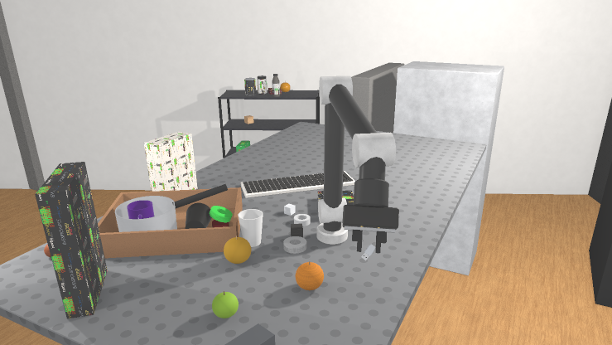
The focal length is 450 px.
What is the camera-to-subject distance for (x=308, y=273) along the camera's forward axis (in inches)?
43.11

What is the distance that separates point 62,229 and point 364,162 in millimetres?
651

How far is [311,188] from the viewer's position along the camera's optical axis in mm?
1723

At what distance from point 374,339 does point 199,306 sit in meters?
0.418

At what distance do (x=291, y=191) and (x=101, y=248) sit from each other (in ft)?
2.358

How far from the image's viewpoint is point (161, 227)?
1328 mm

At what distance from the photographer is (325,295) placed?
110.4 cm

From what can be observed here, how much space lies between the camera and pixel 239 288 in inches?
44.82

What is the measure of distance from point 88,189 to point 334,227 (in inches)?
26.13

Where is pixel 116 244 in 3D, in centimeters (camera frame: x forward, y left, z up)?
(127.0, 52.8, -20.0)

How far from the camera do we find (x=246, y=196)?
5.451ft

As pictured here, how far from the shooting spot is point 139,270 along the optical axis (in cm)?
122.0

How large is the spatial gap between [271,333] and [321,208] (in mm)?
470

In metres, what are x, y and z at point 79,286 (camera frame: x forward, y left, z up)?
(1.016, 0.505, -0.254)

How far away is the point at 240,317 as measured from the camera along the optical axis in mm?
1032

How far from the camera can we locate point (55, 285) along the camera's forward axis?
3.806 ft

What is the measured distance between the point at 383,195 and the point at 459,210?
1.728 m

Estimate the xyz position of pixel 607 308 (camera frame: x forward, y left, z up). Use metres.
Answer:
(2.293, -1.553, -0.701)
